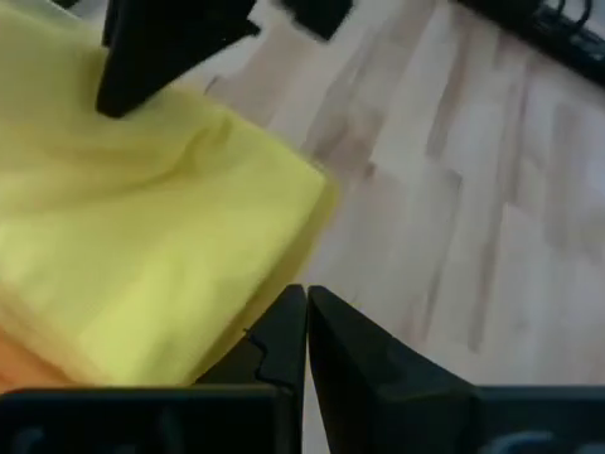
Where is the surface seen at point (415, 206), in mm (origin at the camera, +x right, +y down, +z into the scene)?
(92, -17, 344)

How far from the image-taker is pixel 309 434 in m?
0.235

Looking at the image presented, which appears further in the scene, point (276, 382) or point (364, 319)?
point (364, 319)

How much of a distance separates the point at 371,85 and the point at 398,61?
0.188ft

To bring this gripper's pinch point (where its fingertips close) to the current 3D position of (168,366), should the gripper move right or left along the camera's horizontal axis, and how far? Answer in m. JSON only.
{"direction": "left", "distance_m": 0.054}

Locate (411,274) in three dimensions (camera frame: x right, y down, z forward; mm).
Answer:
(81, 35, 312)

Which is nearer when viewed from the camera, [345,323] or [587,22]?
[345,323]

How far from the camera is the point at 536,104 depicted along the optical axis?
18.75 inches

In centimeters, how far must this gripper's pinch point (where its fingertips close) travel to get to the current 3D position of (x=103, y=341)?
9.5

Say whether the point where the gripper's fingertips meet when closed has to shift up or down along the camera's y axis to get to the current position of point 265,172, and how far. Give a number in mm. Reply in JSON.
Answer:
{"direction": "up", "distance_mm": 47}

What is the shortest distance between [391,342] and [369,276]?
8.94 inches

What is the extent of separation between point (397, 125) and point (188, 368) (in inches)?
11.74

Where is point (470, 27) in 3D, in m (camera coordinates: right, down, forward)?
(0.201, -0.240, 0.506)

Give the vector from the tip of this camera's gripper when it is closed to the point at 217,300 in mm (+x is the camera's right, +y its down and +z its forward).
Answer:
(-37, 11, 61)

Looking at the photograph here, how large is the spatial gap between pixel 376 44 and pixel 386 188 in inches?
6.93

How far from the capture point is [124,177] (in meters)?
0.181

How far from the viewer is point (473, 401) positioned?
0.036 m

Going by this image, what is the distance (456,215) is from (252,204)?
228 mm

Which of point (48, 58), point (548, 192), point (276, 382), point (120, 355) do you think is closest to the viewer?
point (276, 382)

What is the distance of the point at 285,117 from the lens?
337 mm

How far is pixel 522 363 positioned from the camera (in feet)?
1.019

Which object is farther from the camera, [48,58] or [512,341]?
[512,341]

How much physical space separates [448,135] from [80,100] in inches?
12.89

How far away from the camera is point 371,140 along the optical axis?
36.0 centimetres

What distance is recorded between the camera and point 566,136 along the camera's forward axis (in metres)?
0.468

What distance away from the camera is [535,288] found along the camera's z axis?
13.74 inches

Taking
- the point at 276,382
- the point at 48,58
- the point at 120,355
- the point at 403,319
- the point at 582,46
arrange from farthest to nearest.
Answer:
1. the point at 582,46
2. the point at 403,319
3. the point at 48,58
4. the point at 120,355
5. the point at 276,382
